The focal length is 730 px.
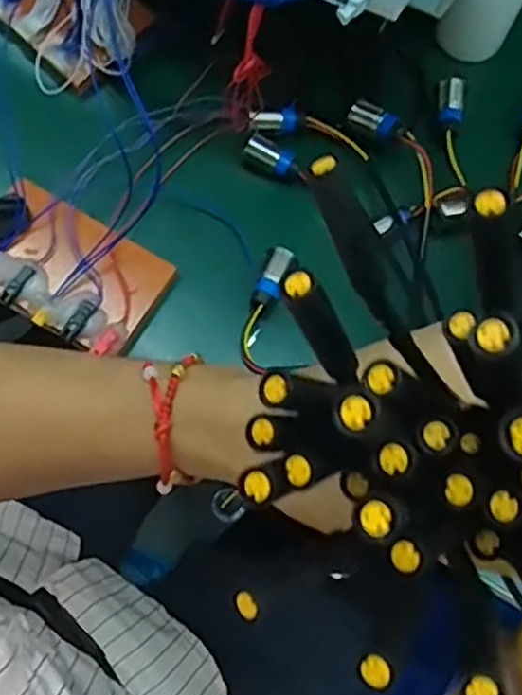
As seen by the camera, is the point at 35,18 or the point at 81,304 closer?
the point at 81,304

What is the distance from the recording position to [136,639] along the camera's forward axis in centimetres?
45.0

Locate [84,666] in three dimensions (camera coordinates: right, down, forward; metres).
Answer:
(-0.093, 0.168, 0.372)

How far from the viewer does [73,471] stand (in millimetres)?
297

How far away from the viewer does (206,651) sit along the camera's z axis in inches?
19.98

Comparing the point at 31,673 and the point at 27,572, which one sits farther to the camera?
the point at 27,572

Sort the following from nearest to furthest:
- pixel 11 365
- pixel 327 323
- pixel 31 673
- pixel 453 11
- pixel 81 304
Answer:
1. pixel 327 323
2. pixel 31 673
3. pixel 11 365
4. pixel 81 304
5. pixel 453 11

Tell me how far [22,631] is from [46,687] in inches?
1.06

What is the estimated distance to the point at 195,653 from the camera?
49.4cm

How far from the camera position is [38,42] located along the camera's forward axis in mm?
478

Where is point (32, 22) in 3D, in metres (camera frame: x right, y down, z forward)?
(-0.152, -0.215, 0.480)

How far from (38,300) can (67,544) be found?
18.9 centimetres

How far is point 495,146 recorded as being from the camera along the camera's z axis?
1.555ft

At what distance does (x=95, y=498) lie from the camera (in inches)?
21.59

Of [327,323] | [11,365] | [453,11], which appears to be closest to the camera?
[327,323]

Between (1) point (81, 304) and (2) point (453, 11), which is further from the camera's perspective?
(2) point (453, 11)

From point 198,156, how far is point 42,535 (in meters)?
0.285

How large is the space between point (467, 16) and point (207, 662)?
1.501 ft

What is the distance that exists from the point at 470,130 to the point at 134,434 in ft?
1.037

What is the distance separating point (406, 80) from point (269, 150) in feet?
0.329

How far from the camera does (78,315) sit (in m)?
0.421

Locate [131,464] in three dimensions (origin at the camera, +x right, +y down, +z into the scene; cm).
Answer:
(-5.4, 4.9, 29.7)

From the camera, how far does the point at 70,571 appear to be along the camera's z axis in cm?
45.8
